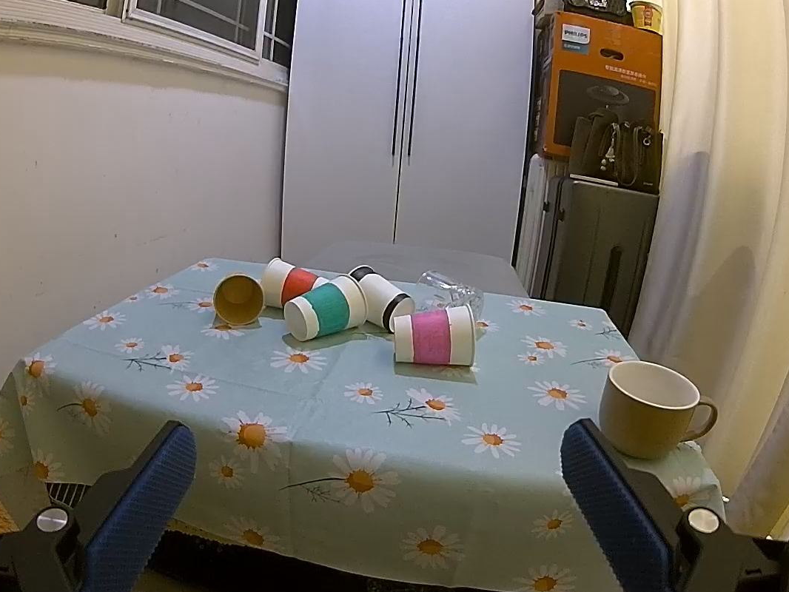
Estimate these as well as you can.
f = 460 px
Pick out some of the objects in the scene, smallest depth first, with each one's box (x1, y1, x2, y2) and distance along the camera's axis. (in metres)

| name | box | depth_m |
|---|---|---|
| ceramic mug | [598, 360, 719, 460] | 0.340 |
| red paper cup | [393, 306, 476, 366] | 0.512 |
| black striped paper cup | [349, 265, 414, 332] | 0.609 |
| brown paper cup | [212, 274, 264, 326] | 0.614 |
| clear plastic cup | [419, 271, 483, 320] | 0.633 |
| red paper cup | [261, 258, 327, 308] | 0.642 |
| black handbag | [569, 108, 662, 193] | 1.220 |
| gray suitcase | [544, 177, 659, 336] | 1.256 |
| orange cardboard box | [534, 12, 662, 160] | 1.287 |

